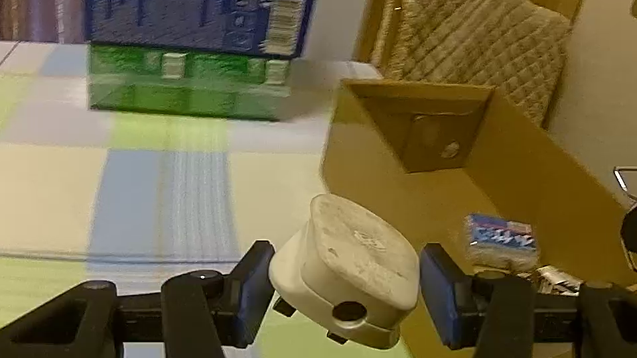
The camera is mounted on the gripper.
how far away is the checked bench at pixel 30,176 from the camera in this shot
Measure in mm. approximately 452 millimetres
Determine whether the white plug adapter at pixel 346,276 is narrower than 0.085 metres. yes
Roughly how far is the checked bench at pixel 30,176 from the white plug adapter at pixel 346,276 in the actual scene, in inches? approximately 18.5 inches
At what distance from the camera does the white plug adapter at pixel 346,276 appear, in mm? approximately 128 millimetres
